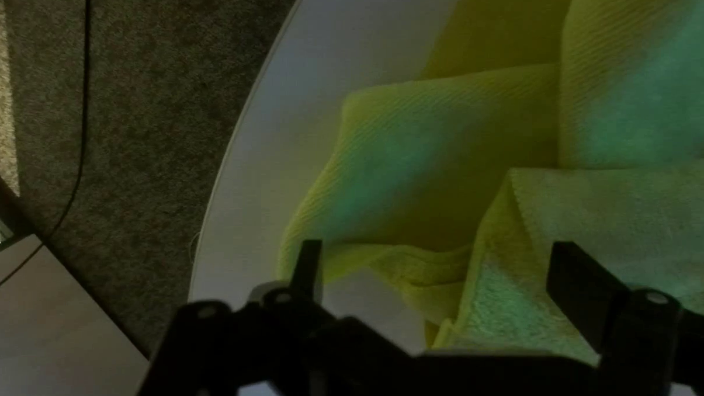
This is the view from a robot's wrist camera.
Along the viewing direction, how far away is the spot at pixel (641, 285) in cm?
16.1 cm
Is the spot at pixel (87, 252) at a shallower depth than the spot at pixel (236, 266)? Write 1 for yes and 0 for no.
0
Depth reading at the spot at pixel (430, 243) in cm?
21.1 cm
Between the spot at pixel (641, 285) and the spot at pixel (432, 127), how far is it in cm?
9.9 cm
How far are the spot at pixel (430, 243) and the spot at pixel (148, 281) from each other in cm?
155.9 cm
Which is further off, the spot at pixel (148, 281) or the spot at pixel (658, 341)?
the spot at pixel (148, 281)
what is distance of the spot at pixel (432, 127) to the camera
(in cm)
17.7 cm
